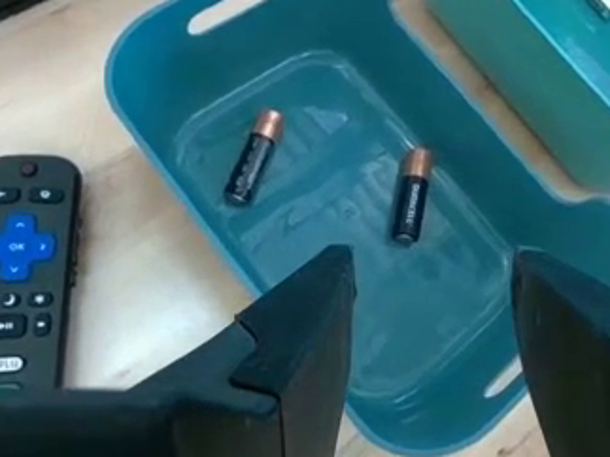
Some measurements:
is the gripper right of the black remote at pixel <8, 270>
Answer yes or no. yes
tcp to the black remote at pixel <8, 270> along the approach axis, how far
In centimetres, please. 12.2
